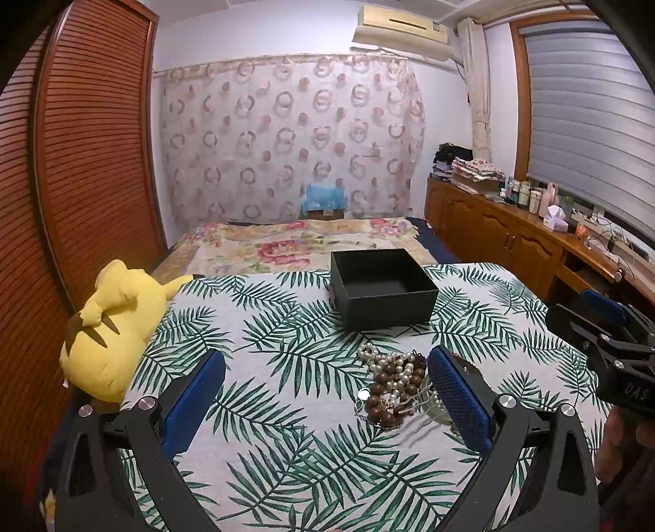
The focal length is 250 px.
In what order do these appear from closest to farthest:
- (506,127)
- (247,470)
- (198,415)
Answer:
(198,415), (247,470), (506,127)

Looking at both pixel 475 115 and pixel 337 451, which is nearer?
pixel 337 451

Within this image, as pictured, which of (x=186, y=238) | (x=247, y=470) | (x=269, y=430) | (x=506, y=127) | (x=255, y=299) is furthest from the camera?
(x=506, y=127)

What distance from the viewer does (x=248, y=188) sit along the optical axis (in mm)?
2002

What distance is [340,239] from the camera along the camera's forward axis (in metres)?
1.344

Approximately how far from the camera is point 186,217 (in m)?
2.036

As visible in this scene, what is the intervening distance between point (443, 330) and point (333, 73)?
218.5 centimetres

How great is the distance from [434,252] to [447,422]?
3.789ft

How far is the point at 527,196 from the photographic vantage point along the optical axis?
4.276ft

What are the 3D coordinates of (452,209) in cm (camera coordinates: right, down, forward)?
(102.8, -56.7, 184.0)

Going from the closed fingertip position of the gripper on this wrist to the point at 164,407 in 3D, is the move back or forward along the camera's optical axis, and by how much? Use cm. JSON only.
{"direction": "back", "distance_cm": 6.8}

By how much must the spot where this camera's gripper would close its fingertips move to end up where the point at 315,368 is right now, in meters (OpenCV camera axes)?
(-0.013, 0.069, 0.148)

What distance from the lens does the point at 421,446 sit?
189mm

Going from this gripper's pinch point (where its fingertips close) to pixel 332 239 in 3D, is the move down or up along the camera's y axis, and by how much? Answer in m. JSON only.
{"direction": "up", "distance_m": 0.247}

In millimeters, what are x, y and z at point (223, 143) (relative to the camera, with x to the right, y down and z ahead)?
(-872, -1138, 1763)

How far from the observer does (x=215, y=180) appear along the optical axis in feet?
6.282

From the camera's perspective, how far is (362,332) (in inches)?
12.99

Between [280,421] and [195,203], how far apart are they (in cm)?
226.4

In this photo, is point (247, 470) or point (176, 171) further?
point (176, 171)

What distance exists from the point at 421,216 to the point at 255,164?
163.2cm

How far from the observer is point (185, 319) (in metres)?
0.340

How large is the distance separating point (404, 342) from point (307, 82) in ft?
7.060

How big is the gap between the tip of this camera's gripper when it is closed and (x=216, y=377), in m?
0.059

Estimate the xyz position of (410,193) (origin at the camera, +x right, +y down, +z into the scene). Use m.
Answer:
(0.788, -0.805, 2.193)

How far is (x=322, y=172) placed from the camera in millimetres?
2046

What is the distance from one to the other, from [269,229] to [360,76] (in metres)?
1.554
